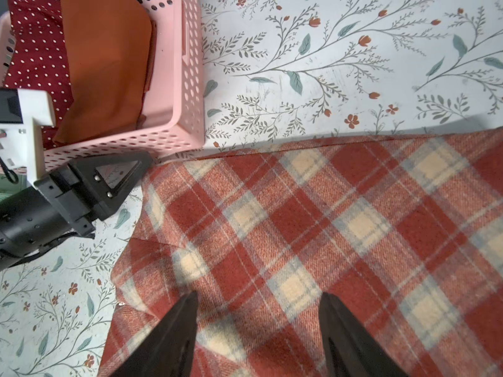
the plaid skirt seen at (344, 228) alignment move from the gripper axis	95 mm to the right, 68 mm down
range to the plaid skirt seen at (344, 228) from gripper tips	186 mm
